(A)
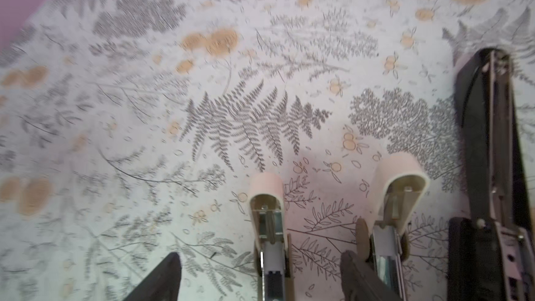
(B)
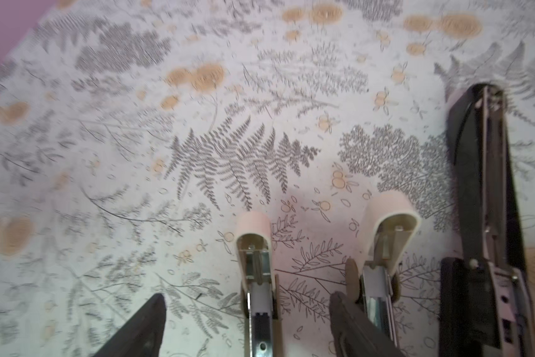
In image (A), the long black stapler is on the right.
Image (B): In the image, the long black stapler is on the right.
